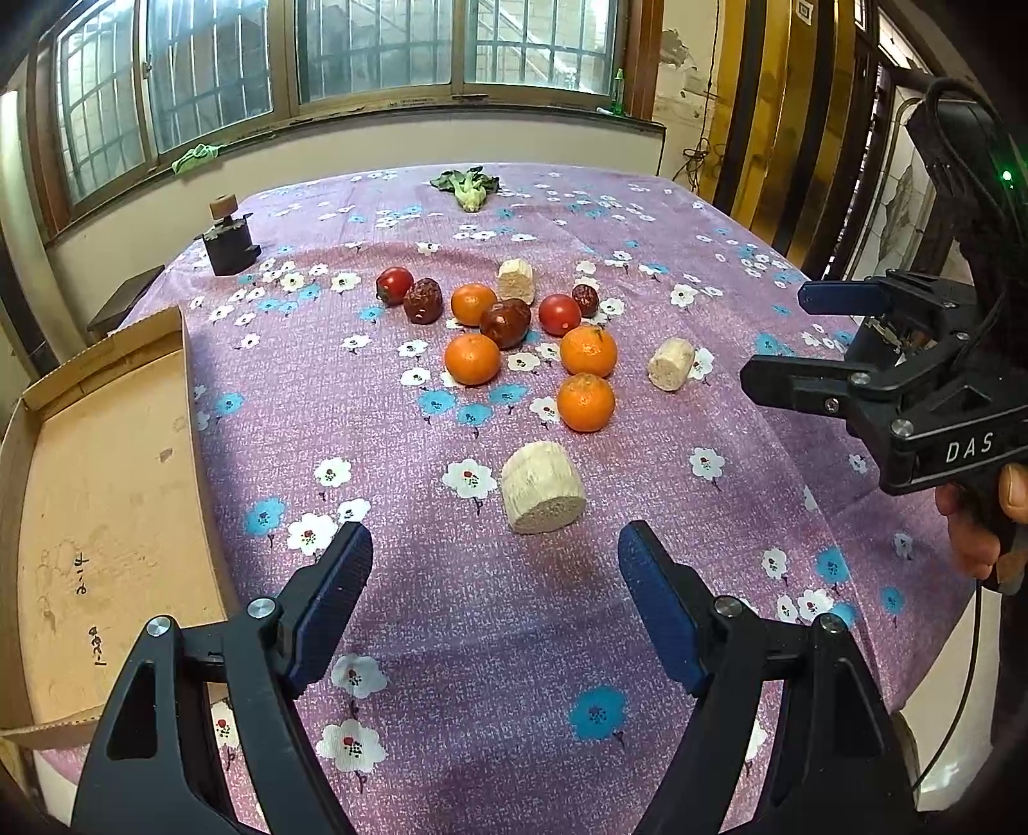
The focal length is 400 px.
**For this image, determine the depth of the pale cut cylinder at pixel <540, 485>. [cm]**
15.9

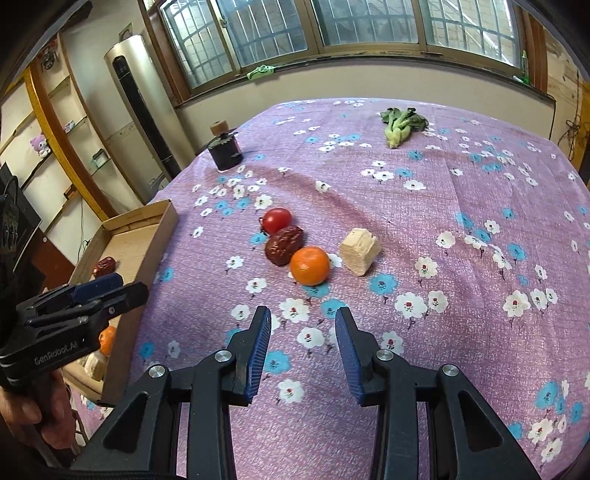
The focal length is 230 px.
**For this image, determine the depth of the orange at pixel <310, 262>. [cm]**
18.5

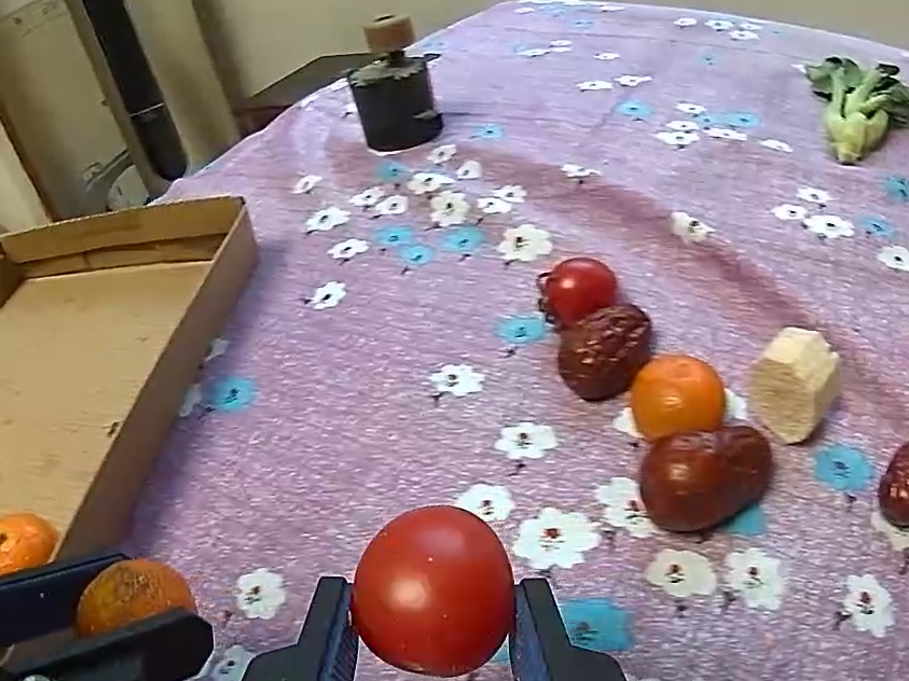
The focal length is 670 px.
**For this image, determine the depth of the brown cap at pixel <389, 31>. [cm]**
39.0

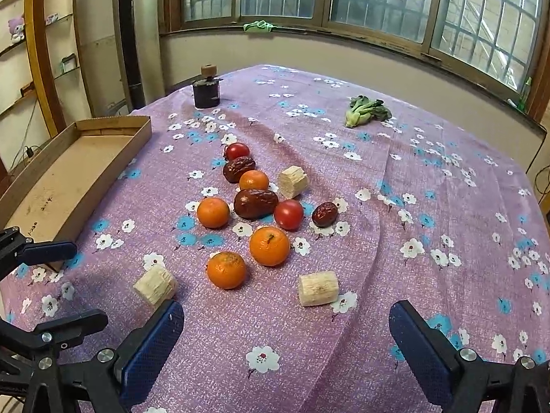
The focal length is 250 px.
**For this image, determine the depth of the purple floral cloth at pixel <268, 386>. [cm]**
16.1

